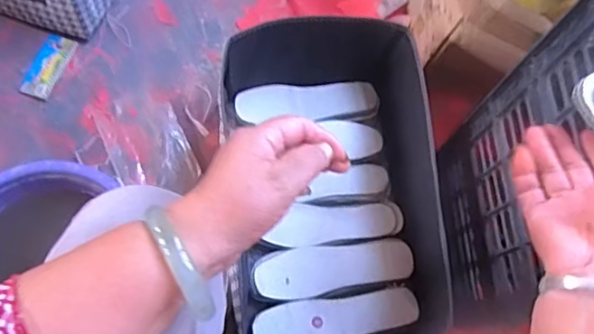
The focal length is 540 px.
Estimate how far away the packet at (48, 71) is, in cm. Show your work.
Endpoints: (64, 38), (30, 96)
Physical size ≈ 12.0 cm
Apparent size = sqrt((64 - 30)^2 + (96 - 38)^2) = 67 px
Distance from the camera = focal length * physical size / apparent size = 540 * 12.0 / 67 = 96.7 cm
